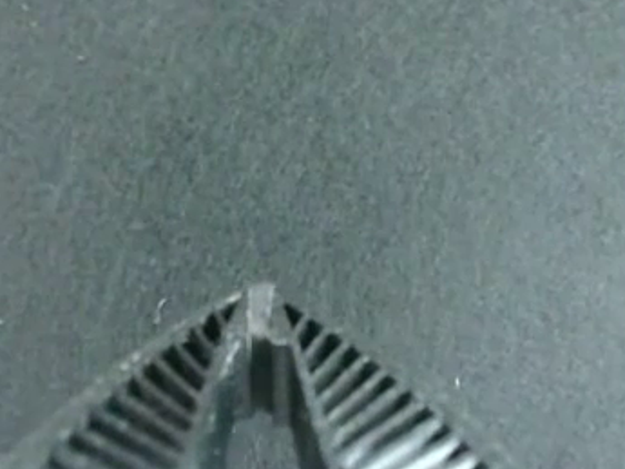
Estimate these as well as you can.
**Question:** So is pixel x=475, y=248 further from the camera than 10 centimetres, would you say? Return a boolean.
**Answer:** True

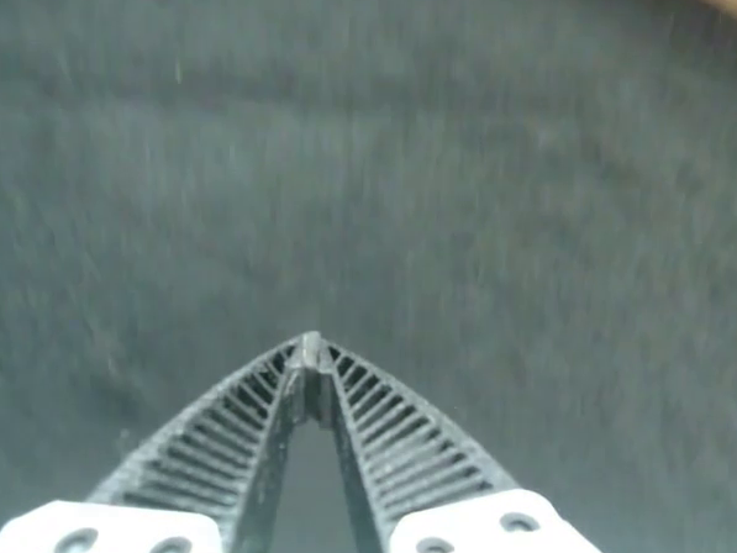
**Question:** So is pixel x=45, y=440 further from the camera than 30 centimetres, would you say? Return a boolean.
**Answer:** False

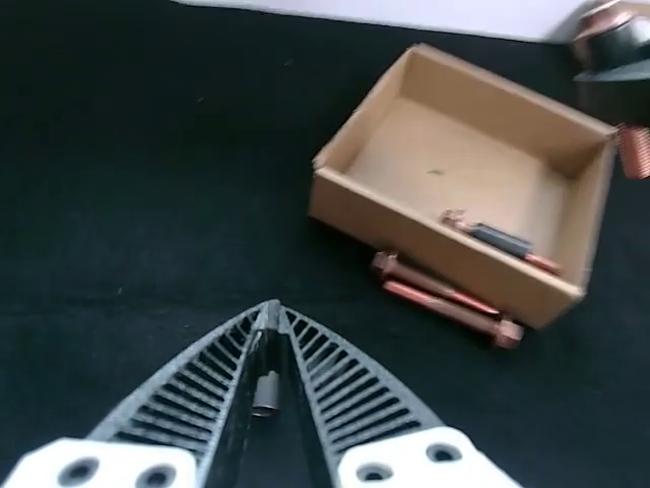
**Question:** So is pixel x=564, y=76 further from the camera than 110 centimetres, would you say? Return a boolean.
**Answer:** False

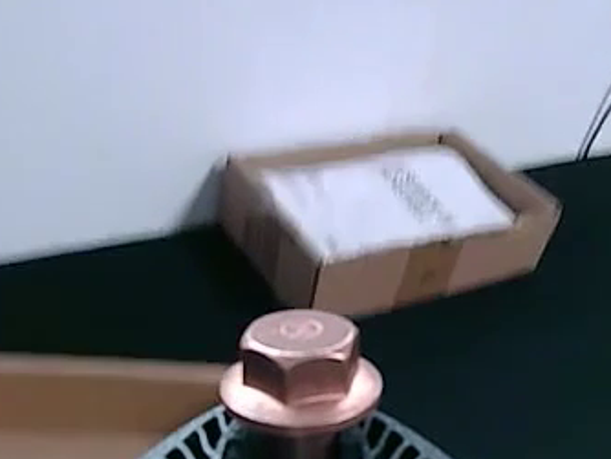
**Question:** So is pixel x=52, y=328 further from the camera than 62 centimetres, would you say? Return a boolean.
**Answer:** False

